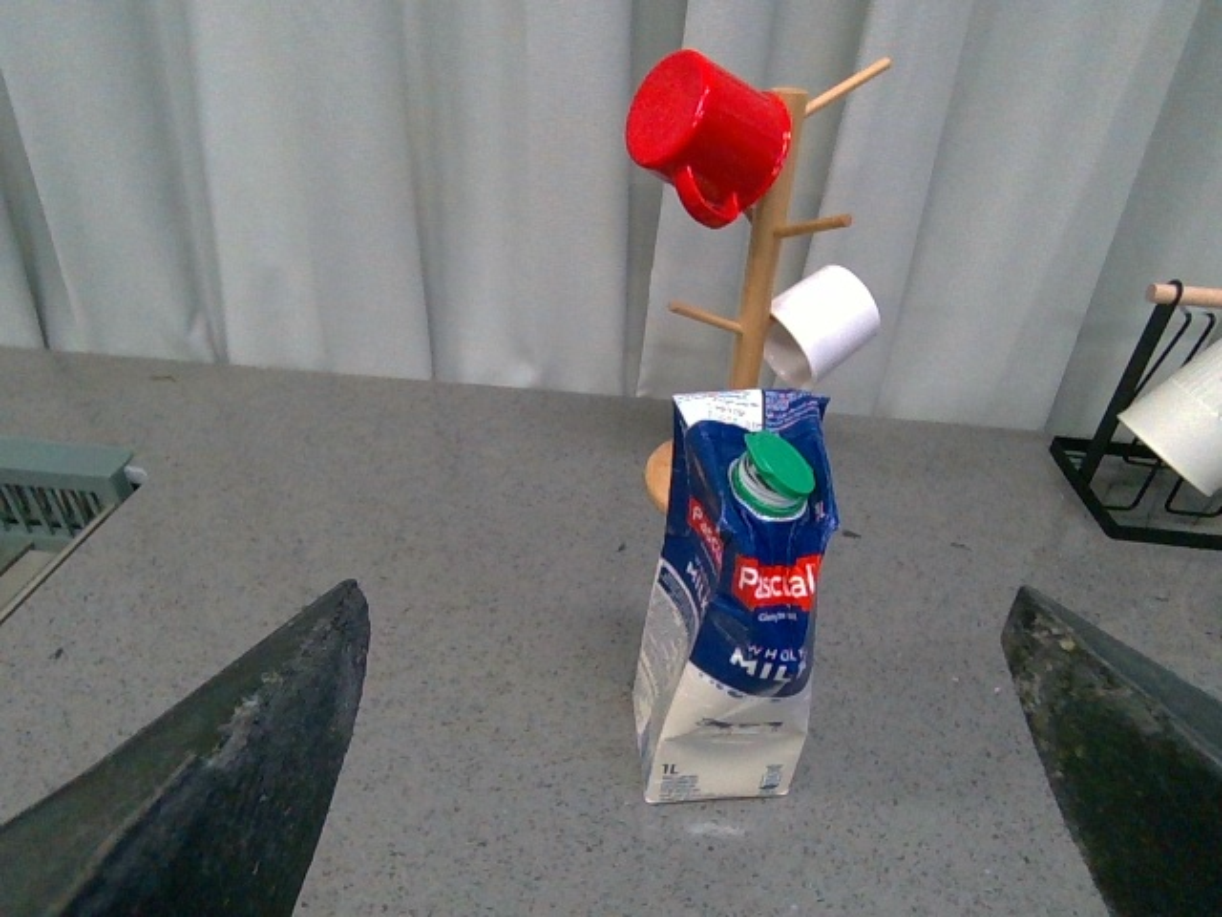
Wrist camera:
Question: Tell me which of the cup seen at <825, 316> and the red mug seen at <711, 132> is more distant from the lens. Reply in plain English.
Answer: That would be the cup.

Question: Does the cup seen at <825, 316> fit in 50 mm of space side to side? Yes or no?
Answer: no

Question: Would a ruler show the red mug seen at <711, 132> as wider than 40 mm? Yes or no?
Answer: yes

